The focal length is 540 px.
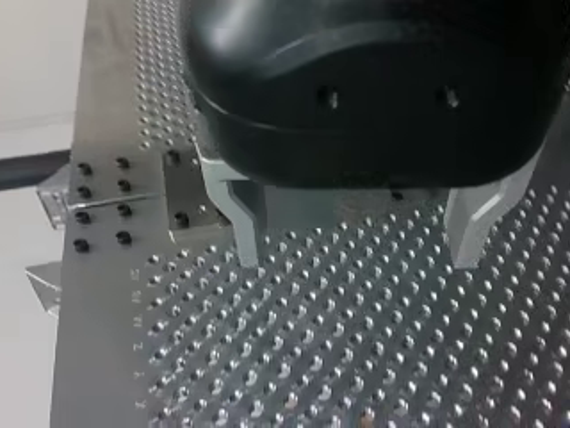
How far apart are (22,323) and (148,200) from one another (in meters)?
0.125

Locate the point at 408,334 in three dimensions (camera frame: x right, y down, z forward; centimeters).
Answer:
(7.9, 7.7, 33.9)

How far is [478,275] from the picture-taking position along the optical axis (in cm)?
37.2

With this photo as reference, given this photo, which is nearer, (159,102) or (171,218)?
(171,218)

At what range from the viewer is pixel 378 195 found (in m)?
0.434

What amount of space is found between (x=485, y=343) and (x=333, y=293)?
0.336 ft

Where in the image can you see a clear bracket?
[54,191]

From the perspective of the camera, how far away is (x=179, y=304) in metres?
0.363

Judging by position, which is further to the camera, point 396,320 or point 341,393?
point 396,320

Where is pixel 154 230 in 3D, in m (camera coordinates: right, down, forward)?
(-0.098, 0.013, 0.412)

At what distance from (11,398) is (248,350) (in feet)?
0.479

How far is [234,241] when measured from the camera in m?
0.402

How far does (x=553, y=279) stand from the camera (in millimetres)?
367

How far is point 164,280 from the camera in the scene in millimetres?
377

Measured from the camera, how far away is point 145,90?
0.558 meters

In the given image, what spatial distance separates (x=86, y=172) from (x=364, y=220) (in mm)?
233

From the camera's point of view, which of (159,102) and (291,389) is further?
(159,102)

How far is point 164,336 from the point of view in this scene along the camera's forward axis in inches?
13.59
